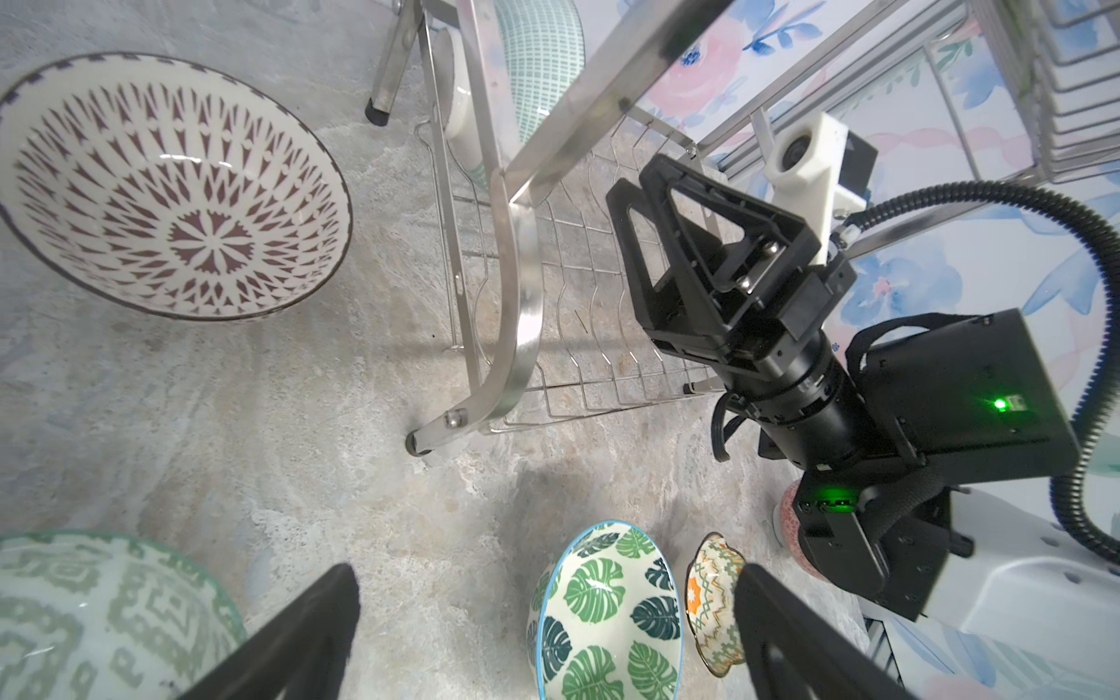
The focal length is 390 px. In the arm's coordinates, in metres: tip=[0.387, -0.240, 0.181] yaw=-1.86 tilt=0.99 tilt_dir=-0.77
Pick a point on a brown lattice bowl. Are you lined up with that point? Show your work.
Brown lattice bowl: pixel (172, 191)
Spot straight below the gripper: (374, 552)
Error right in the image ≈ -0.123 m
Error up in the image ≈ 0.158 m
Image right, in the arm's axes = (cos(yaw), sin(yaw)) = (cos(-1.86), sin(-1.86)) = (-0.285, -0.958)
Image up, in the arm's axes = (-sin(yaw), cos(yaw)) = (0.958, -0.285)
Move = error right × image right + error up × image up = -0.123 × (-0.285, -0.958) + 0.158 × (0.958, -0.285) = (0.186, 0.073) m
New position = tip + move = (0.387, -0.240) + (0.186, 0.073) = (0.573, -0.167) m
Distance to move = √(0.186² + 0.073²) = 0.200 m
Lined up (within 0.02 m)? 0.200 ≥ 0.02, so no
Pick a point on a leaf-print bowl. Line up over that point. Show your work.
Leaf-print bowl: pixel (604, 643)
Spot straight below the gripper: (374, 552)
Error right in the image ≈ 0.166 m
Error up in the image ≈ -0.063 m
Image right, in the arm's axes = (cos(yaw), sin(yaw)) = (cos(-1.86), sin(-1.86)) = (-0.285, -0.958)
Image up, in the arm's axes = (-sin(yaw), cos(yaw)) = (0.958, -0.285)
Move = error right × image right + error up × image up = 0.166 × (-0.285, -0.958) + (-0.063) × (0.958, -0.285) = (-0.108, -0.141) m
New position = tip + move = (0.387, -0.240) + (-0.108, -0.141) = (0.279, -0.381) m
Distance to move = √((-0.108)² + (-0.141)²) = 0.178 m
Lined up before the move (within 0.02 m)? 0.178 ≥ 0.02, so no
